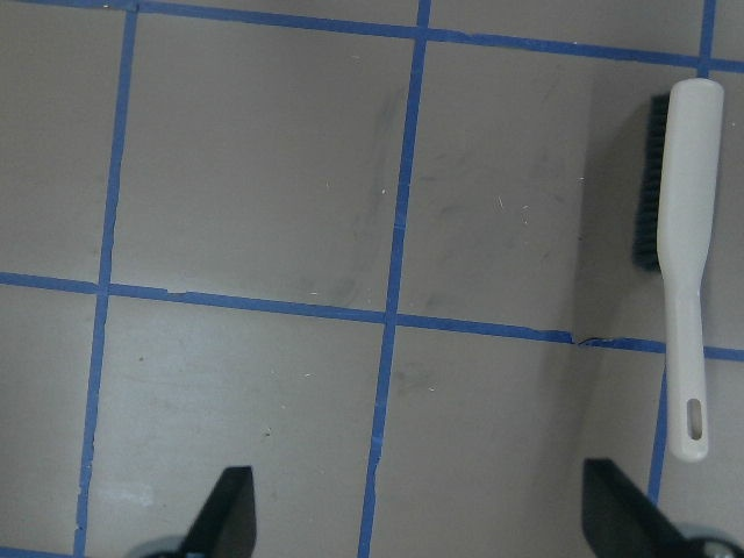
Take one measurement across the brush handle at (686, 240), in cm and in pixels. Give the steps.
Actual size ≈ 27.0 cm
Endpoints: (677, 455), (693, 79)
Size in pixels = sqrt((693 - 677)^2 + (455 - 79)^2) = 376 px
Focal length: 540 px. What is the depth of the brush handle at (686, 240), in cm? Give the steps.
Depth = focal length * actual size / size in pixels = 540 * 27.0 / 376 = 38.8 cm
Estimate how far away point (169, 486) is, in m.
0.461
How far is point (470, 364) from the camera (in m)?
0.455
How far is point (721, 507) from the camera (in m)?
0.456
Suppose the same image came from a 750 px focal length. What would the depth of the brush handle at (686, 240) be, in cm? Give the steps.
Depth = focal length * actual size / size in pixels = 750 * 27.0 / 376 = 53.9 cm
